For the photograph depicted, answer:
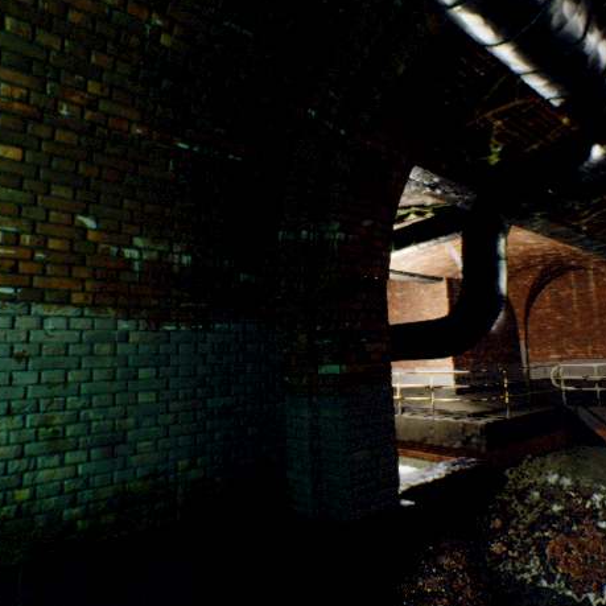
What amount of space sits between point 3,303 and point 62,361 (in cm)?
52

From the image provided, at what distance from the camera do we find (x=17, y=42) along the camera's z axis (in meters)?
2.71

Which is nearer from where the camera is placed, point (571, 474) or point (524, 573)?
point (524, 573)

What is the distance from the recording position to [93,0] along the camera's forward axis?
2.77 meters

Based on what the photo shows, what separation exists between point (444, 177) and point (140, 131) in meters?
4.40

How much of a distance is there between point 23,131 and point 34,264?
0.88m

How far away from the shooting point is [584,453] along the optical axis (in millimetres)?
12985

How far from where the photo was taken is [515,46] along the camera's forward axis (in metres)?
2.75

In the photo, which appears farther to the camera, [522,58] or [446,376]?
[446,376]

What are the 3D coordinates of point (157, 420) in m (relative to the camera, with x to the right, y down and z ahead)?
(-1.12, 0.92, 3.32)

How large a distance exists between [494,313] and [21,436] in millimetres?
5346

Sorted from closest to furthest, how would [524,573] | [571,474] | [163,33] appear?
[163,33] → [524,573] → [571,474]

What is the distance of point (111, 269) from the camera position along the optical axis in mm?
3238

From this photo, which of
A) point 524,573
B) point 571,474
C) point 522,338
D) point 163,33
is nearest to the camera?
point 163,33

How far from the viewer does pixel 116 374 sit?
10.5 feet

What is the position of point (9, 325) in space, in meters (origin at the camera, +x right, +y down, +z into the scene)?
(-1.91, 0.15, 2.84)

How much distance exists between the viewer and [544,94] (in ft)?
11.0

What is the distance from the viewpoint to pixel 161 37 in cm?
305

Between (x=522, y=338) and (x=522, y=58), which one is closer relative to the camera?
(x=522, y=58)

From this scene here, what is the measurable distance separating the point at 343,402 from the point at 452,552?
5.59 feet

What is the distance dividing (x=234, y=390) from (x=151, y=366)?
757 millimetres

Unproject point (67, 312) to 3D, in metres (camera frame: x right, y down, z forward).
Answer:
(-1.65, 0.07, 3.04)

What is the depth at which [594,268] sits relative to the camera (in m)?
13.9
